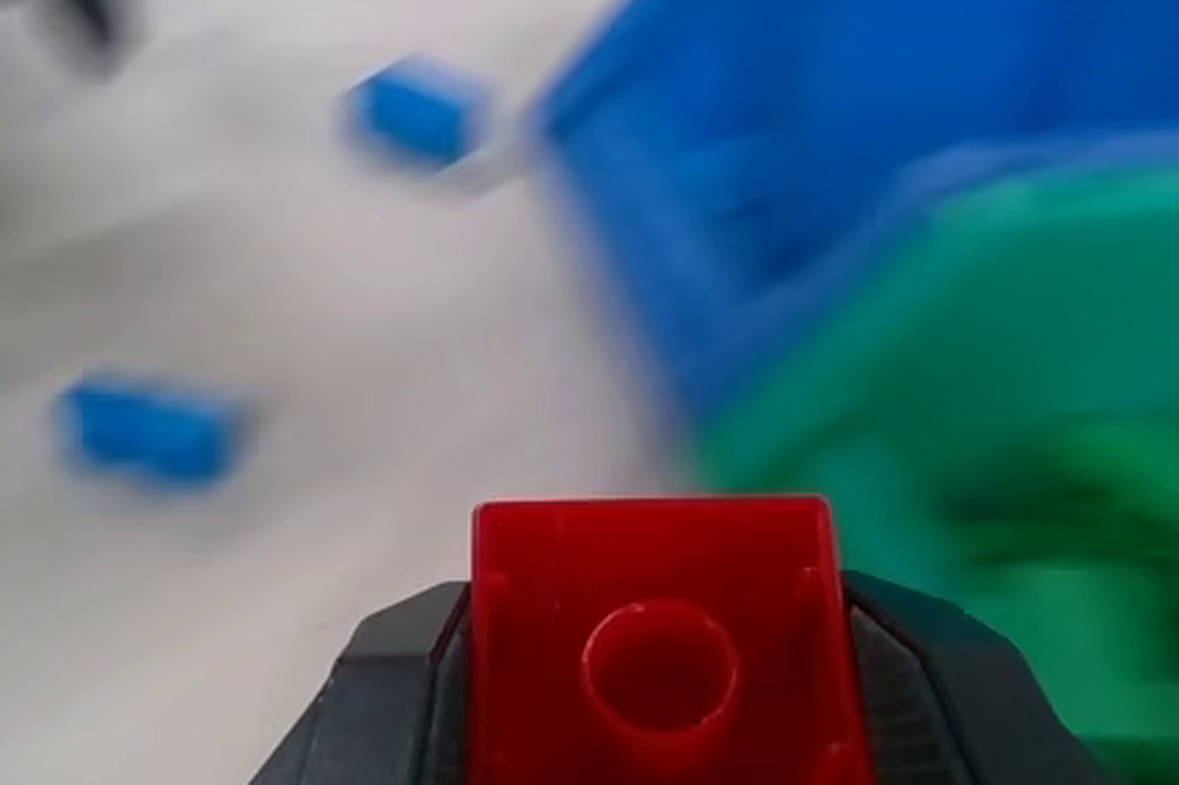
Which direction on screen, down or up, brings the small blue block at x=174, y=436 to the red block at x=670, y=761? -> down
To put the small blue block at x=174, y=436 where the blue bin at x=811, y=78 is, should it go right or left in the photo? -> right
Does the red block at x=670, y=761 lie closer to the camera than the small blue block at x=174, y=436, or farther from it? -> closer
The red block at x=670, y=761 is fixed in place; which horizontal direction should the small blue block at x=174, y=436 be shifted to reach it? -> right
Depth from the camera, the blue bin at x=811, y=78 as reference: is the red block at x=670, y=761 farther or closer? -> closer
